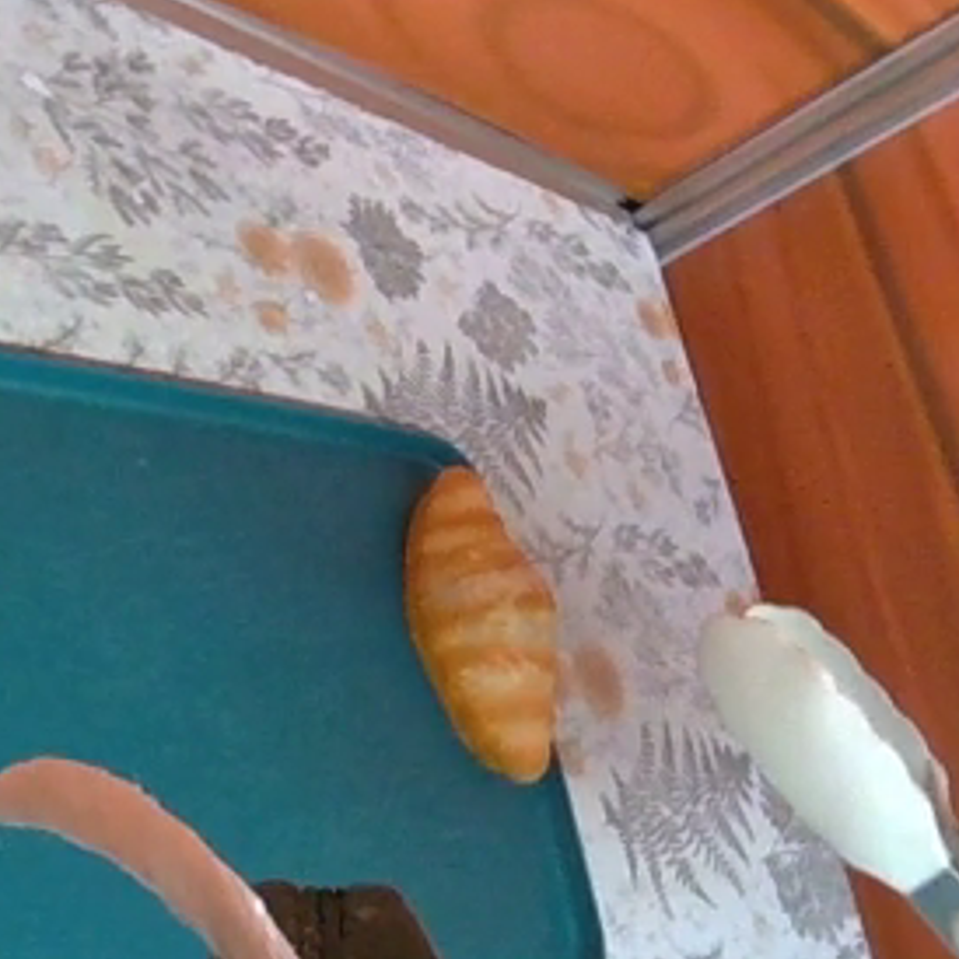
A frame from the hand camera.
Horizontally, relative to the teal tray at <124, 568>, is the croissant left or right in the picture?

right

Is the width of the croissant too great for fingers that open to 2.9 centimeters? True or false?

true

